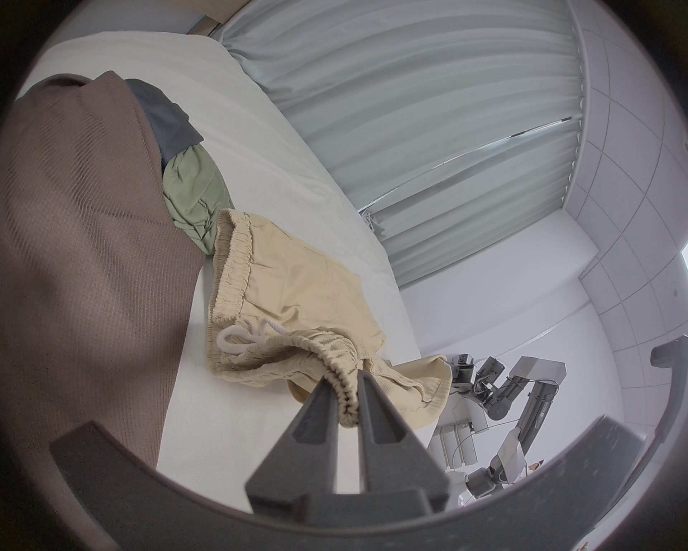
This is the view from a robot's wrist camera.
1. Point column 453, row 167 closer than 2.3 m to the lens? Yes or no?
Yes.
2. Please tell me the depth of point column 205, row 291 as seen from the camera.
Around 0.167 m.
3. Which one is farther, camera-wise: point column 366, row 217 or point column 277, row 154?
Point column 366, row 217.
